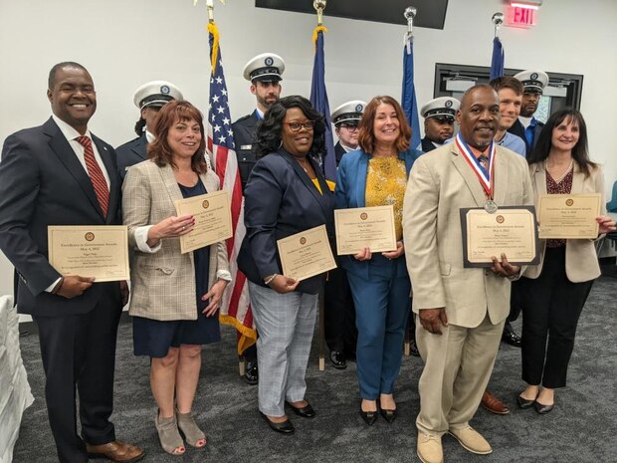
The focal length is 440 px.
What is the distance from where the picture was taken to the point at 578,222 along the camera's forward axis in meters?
2.10

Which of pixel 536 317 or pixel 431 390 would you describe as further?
pixel 536 317

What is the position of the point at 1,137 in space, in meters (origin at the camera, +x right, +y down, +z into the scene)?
(-2.46, -0.75, 3.52)

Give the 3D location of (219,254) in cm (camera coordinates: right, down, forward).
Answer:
(-41, 11, 204)

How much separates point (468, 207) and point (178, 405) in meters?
1.65

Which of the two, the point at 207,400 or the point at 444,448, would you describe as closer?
the point at 444,448

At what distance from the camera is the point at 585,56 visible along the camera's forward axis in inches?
200

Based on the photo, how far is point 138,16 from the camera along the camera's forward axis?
3.66 m

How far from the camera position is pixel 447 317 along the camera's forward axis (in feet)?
6.15

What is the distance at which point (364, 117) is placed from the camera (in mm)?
2174

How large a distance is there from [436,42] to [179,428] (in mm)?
4262

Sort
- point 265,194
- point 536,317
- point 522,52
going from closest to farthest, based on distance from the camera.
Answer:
point 265,194, point 536,317, point 522,52

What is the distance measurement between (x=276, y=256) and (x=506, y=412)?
1583mm

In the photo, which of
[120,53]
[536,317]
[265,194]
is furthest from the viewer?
[120,53]

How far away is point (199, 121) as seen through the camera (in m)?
1.90

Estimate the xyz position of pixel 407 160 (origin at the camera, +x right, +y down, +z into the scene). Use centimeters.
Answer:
(49, -35, 219)

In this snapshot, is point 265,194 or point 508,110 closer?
point 265,194

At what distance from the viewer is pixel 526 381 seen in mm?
2553

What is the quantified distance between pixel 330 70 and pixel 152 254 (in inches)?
122

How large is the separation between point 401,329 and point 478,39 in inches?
147

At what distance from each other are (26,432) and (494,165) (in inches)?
103

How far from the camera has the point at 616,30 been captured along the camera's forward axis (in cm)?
511

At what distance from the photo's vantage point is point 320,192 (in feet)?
6.91
